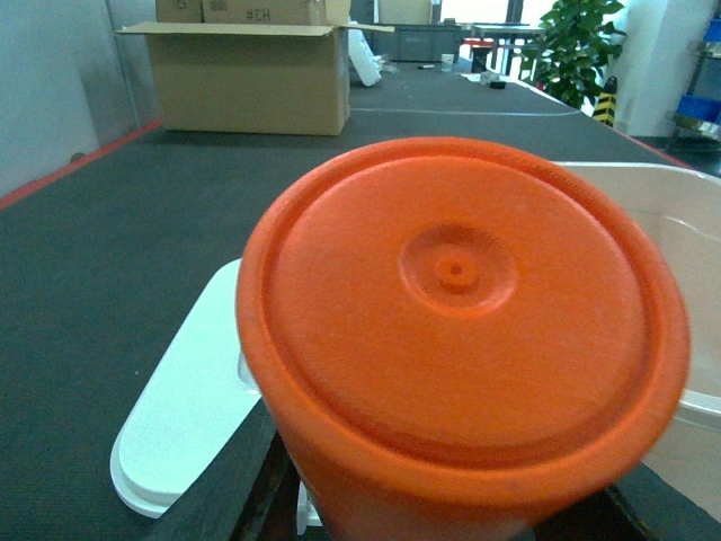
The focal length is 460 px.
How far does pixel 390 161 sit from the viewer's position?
0.212ft

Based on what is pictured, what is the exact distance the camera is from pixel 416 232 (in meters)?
0.06

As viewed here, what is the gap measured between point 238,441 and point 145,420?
0.33 meters

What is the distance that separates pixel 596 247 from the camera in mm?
61

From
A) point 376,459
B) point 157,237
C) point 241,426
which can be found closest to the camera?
point 376,459

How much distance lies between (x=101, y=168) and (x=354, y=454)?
1047mm

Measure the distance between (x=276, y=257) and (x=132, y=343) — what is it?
17.85 inches

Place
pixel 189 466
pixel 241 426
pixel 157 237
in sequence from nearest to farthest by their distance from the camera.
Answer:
pixel 241 426 < pixel 189 466 < pixel 157 237

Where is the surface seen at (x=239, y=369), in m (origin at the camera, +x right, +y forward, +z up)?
(-0.115, 0.398, -0.077)

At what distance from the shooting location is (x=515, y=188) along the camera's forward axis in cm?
6.3

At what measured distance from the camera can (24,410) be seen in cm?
37.2

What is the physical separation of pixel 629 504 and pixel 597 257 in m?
0.04

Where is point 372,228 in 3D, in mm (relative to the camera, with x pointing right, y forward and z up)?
(0, 61, 7)

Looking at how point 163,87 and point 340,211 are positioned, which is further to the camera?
point 163,87

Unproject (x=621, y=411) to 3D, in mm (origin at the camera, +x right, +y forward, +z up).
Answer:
(31, 56, -16)

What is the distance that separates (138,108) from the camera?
1228 mm

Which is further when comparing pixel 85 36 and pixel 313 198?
pixel 85 36

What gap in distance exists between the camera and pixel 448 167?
6.4 cm

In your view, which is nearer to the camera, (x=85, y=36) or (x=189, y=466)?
(x=189, y=466)

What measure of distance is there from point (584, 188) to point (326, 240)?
3.7 centimetres

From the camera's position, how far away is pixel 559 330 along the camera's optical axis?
5.9 cm

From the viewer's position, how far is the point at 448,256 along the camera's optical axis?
0.201ft

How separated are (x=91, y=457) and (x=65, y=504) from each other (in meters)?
0.04
